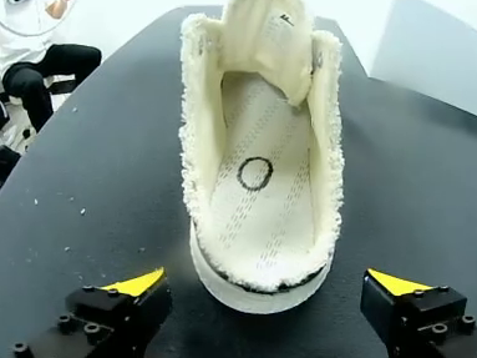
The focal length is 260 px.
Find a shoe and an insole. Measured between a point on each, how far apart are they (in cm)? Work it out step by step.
Shoe: pixel (262, 157), depth ≈ 18.6 cm
Insole: pixel (262, 216), depth ≈ 15.2 cm
Offset across the image ≈ 3.7 cm
Depth offset = 18.6 − 15.2 = 3.4 cm
Straight-line distance = √(offset across the image² + depth offset²) = √(3.7² + 3.4²) = 5.0 cm
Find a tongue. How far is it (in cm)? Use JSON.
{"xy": [268, 24], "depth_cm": 16.7}
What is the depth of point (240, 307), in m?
0.121
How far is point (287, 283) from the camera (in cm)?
9.4
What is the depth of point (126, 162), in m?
0.180
